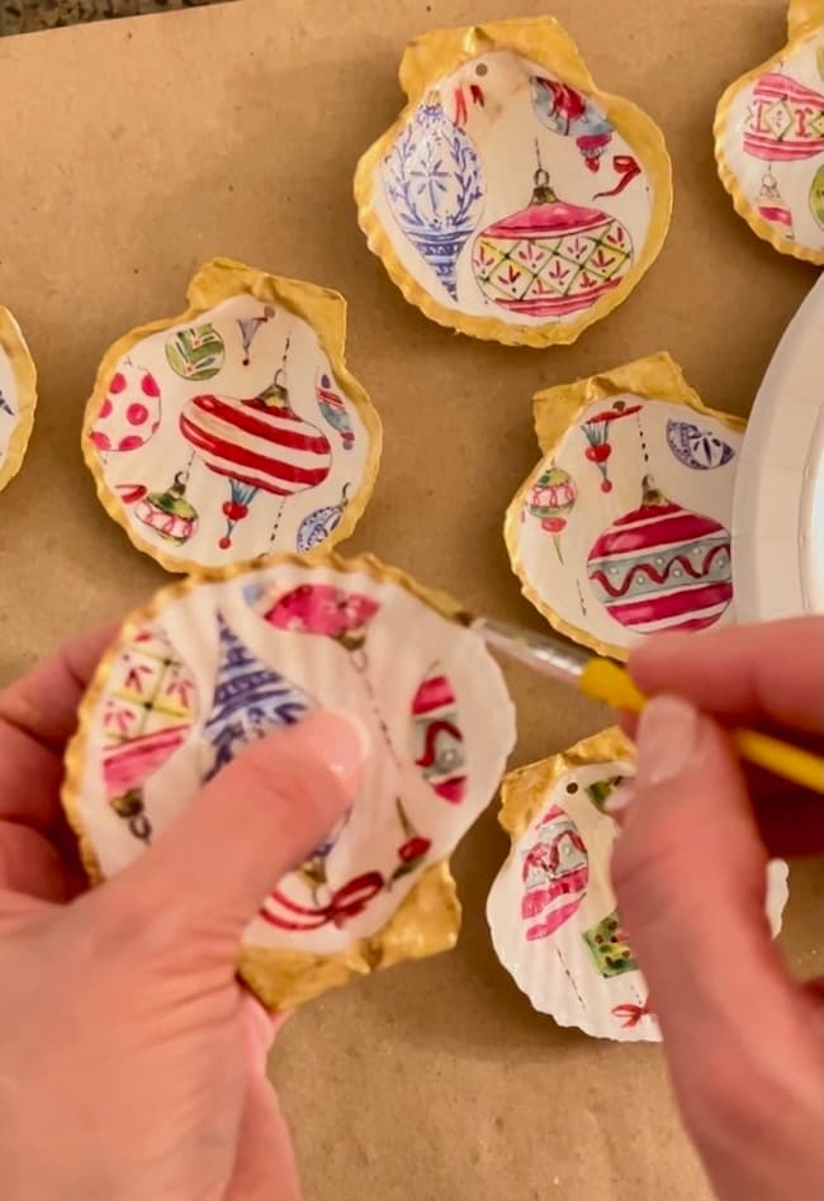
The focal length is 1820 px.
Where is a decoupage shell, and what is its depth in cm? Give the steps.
Position in the image: (273, 683)
Edges: (128, 618), (459, 907)
Size in the image = √((459 − 128)² + (907 − 618)²) = 439 px
Physical size ≈ 7.8 cm
Distance = focal length × physical size ÷ size in the image = 1820 × 7.8 ÷ 439 = 32.3 cm
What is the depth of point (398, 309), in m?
0.463
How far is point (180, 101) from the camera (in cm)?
47.3
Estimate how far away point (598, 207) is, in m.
0.458
